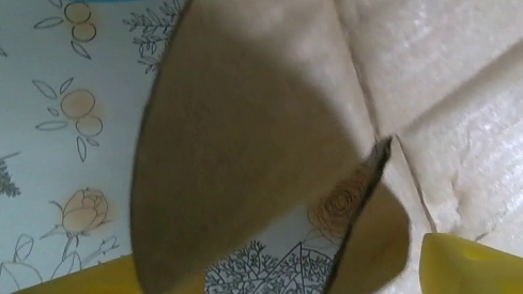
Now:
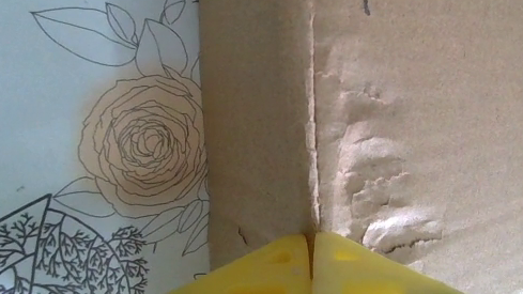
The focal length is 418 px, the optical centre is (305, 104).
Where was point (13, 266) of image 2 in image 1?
[294, 279]
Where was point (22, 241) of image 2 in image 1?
[294, 266]
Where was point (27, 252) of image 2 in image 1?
[297, 271]
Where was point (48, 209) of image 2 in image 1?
[301, 248]
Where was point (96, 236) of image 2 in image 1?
[326, 258]
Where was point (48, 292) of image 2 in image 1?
[311, 288]
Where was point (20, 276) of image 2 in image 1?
[298, 283]
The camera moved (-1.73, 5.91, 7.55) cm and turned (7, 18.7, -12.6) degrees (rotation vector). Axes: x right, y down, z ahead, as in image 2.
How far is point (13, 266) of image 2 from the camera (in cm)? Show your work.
Match in image 1: (294, 279)
Lens distortion: small
Corrected for the turn = (294, 279) rotated by (-7, -18.7, 12.6) degrees = (95, 337)
Shift in x = 95 - 13 = 82 px
Pixels from centre = 95 - 305 = -210 px
Depth = (focal length * move right - pixels from centre * move ahead) / shift = (418 * (-1.73) - (-210) * 7.55) / 82 = (-723.14 - (-1585.5)) / 82 = 862.36 / 82 = 10.5 cm
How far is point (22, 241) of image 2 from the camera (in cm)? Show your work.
Match in image 1: (294, 266)
Lens distortion: small
Corrected for the turn = (294, 266) rotated by (-7, -18.7, 12.6) degrees = (99, 321)
Shift in y = 321 - 241 = 80 px
Pixels from centre = 321 - 104 = 217 px
Depth = (focal length * move down - pixels from centre * move ahead) / shift = (418 * 5.91 - 217 * 7.55) / 80 = (2470.38 - 1638.35) / 80 = 832.03 / 80 = 10.4 cm
